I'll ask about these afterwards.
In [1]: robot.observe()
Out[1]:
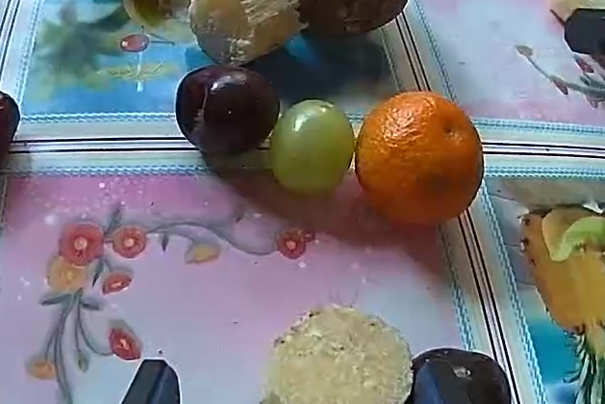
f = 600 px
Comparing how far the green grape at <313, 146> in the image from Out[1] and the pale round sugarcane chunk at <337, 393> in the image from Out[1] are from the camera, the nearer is the pale round sugarcane chunk.
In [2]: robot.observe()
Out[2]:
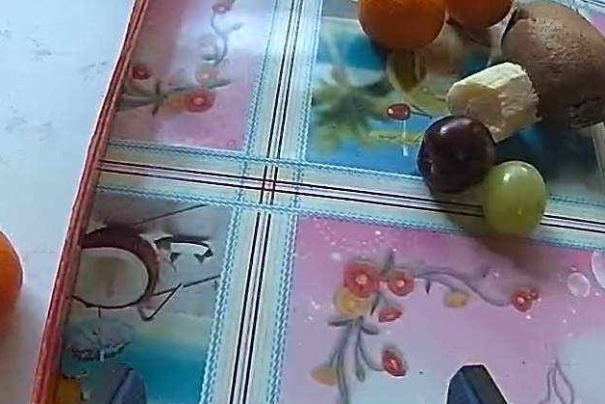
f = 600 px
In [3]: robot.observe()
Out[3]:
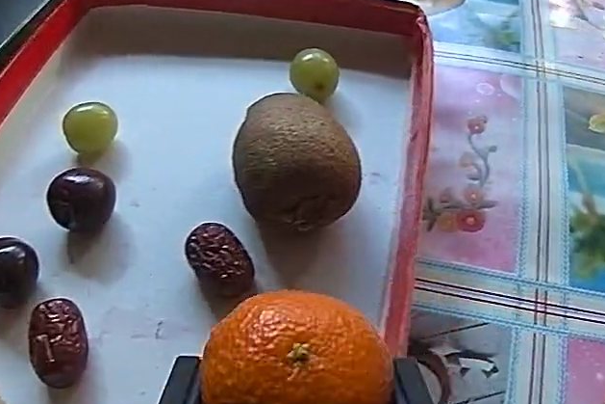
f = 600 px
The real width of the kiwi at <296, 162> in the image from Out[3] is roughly 1.8 in.
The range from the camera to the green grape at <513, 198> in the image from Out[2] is 7.5 in.
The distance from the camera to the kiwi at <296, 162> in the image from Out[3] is 8.1 in.
